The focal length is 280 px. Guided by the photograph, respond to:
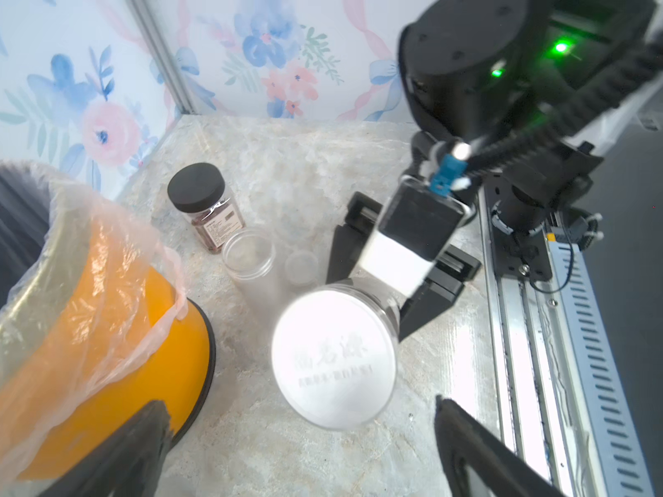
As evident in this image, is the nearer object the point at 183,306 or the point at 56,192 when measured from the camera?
the point at 56,192

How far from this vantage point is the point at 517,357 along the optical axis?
379 mm

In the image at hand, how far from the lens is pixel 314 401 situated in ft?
0.445

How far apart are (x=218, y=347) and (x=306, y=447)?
0.564 feet

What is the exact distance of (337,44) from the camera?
1.955ft

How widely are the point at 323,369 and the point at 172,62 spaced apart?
0.821 metres

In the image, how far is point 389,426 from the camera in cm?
33.8

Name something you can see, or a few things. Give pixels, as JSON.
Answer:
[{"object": "small translucent lid", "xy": [301, 267]}]

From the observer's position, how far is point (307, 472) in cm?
31.3

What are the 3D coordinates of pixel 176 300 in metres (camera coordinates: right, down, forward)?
(-0.170, 0.054, 0.286)

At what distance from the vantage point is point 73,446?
202 millimetres

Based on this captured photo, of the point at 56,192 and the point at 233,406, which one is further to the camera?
the point at 233,406

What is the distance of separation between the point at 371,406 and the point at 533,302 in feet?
1.260

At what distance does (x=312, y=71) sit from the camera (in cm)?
64.2

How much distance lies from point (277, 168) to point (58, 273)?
45.7 centimetres

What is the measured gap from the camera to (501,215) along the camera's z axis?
0.468 m

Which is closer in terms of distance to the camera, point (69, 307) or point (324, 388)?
point (324, 388)

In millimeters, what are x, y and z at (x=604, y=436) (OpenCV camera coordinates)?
(296, 193, 335)
